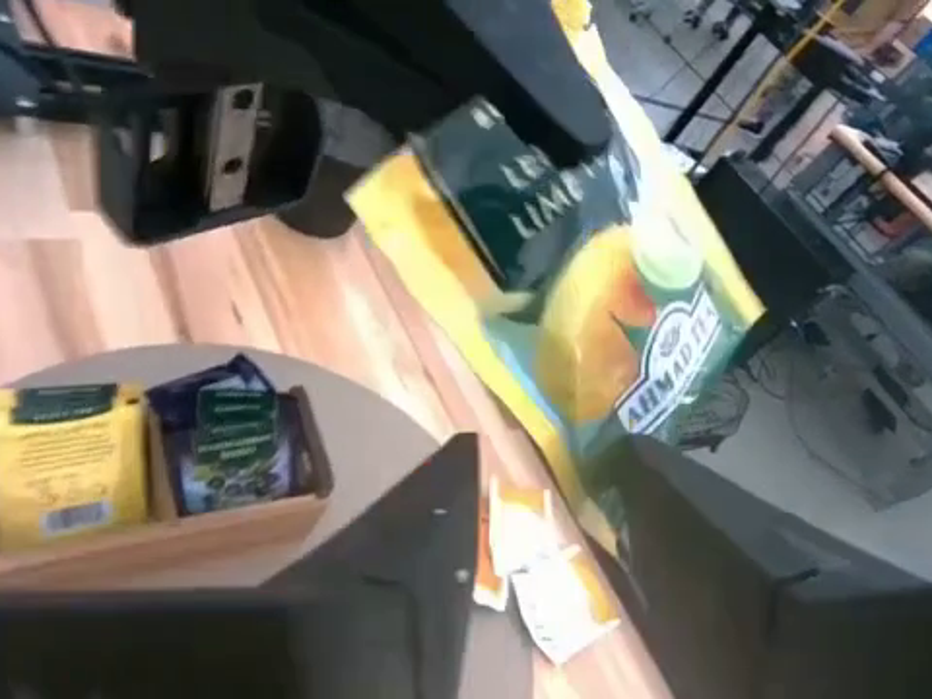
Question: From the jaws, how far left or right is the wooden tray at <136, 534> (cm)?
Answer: Left 18.9 cm.

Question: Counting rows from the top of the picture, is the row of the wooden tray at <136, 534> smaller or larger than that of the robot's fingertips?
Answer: Larger.

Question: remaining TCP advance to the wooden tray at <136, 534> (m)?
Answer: 0.160 m.

